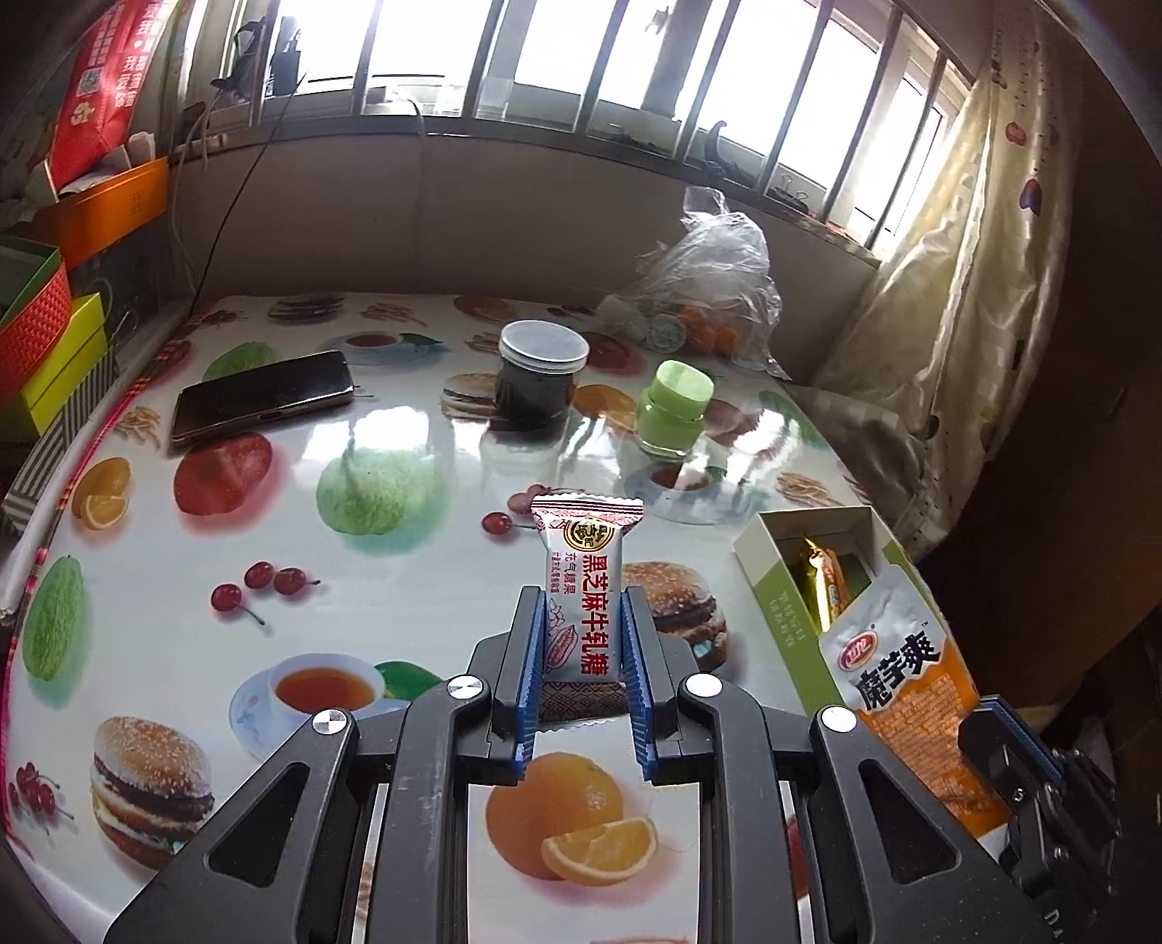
Measuring each object's horizontal distance from the right edge of the image, which is farther, the phone or the green jar? The phone.
To find the phone in the image after spotting the green jar, should I look right or left? Left.
